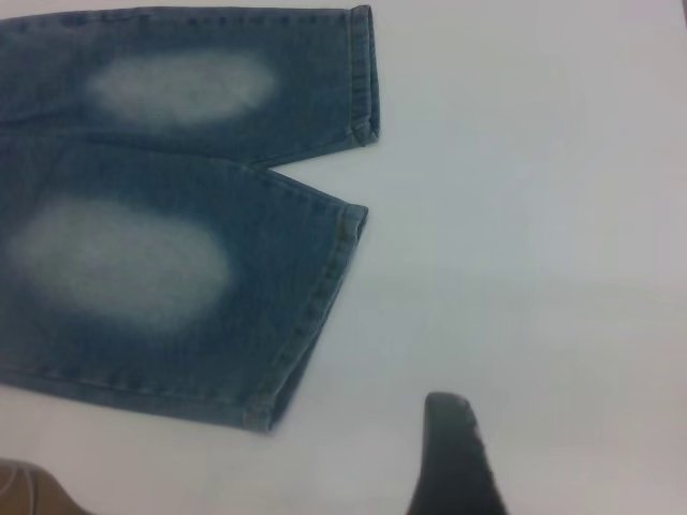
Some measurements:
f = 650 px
distance from camera to the surface at (514, 201)? Answer in inches. Use a full sentence. Answer: The surface at (514, 201) sits 18.9in from the camera.
Which sits further from the lens, the surface at (660, 458) or the surface at (567, 71)? Use a full sentence. Answer: Measured from the camera, the farther of the surface at (567, 71) and the surface at (660, 458) is the surface at (567, 71).
distance from camera to the surface at (521, 240)? Answer in inches. Use a full sentence. Answer: The surface at (521, 240) sits 18.2in from the camera.
From where this photo was taken, how far away is the surface at (352, 237)? Answer in inches. Use a full sentence. Answer: From the lens, the surface at (352, 237) is about 18.9in away.
Tell me how far into the scene the surface at (360, 309) sits, measured from the camera. Answer in inches. Use a full sentence. Answer: The estimated depth of the surface at (360, 309) from the camera is 18.0in.
How far is the surface at (523, 148) from me, looking through this camera? Answer in inches. Use a full sentence. Answer: The depth at the surface at (523, 148) is 19.8in.
